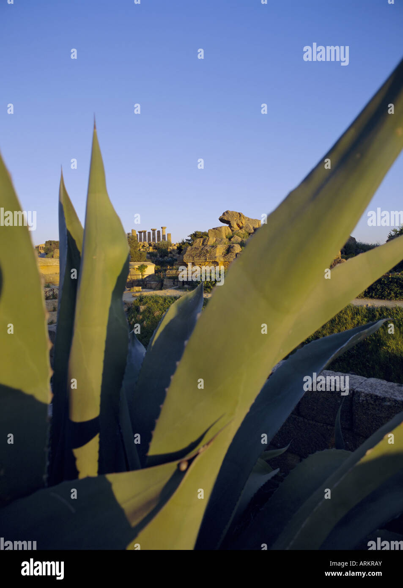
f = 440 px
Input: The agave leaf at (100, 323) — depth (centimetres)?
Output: Estimated at 146.4 centimetres.
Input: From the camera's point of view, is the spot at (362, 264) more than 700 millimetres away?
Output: Yes.
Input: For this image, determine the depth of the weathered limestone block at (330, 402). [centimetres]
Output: Looks like 255.9 centimetres.
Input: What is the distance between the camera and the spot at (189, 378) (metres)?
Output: 1.332 metres from the camera.
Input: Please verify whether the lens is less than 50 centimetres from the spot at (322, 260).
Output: No.
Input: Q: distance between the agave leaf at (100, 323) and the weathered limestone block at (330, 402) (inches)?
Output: About 64.1 inches apart.
